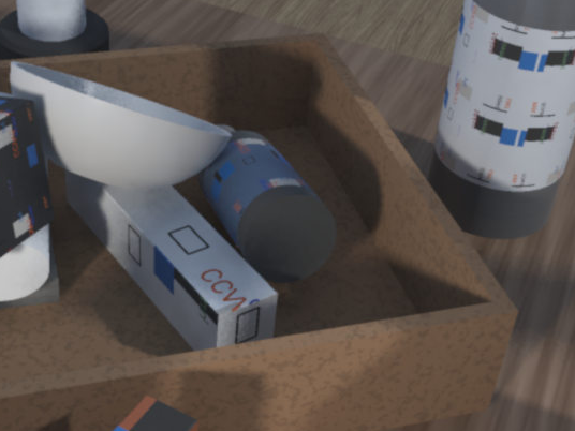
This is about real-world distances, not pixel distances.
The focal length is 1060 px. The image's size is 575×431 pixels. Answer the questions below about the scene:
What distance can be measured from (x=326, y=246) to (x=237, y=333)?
7.5 cm

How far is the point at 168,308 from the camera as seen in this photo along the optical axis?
61.3 centimetres

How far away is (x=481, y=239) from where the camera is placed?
2.336 feet

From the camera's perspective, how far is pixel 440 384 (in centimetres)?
56.2

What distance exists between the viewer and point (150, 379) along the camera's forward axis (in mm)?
491

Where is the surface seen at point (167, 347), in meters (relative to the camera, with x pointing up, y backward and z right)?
(-0.076, -0.603, -0.068)

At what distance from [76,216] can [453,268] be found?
0.831 feet

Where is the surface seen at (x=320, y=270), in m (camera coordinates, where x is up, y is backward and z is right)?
(-0.035, -0.668, 0.021)

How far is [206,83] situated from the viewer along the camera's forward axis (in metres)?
0.749

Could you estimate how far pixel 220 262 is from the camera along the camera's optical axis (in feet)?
1.955

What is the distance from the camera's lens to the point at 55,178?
721mm

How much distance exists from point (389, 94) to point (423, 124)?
4.7 centimetres

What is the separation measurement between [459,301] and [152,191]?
0.196 m

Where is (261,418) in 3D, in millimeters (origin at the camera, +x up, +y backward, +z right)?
(-103, -534, -13)

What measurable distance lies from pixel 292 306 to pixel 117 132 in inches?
6.20

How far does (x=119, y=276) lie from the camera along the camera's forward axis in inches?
25.51

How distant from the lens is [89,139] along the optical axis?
22.21 inches

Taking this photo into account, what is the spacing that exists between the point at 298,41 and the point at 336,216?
5.19 inches
